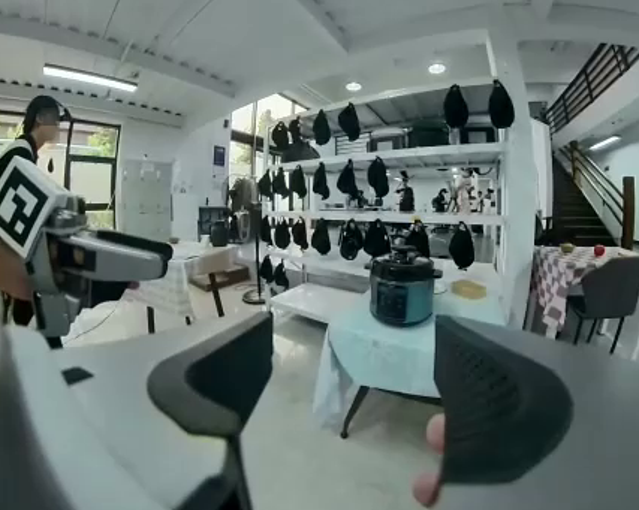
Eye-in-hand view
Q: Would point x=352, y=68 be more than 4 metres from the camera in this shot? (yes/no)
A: No.
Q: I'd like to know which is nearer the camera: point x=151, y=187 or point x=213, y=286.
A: Point x=213, y=286.
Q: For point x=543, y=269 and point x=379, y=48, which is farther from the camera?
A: Point x=379, y=48.
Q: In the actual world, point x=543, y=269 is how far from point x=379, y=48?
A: 2.41 metres.
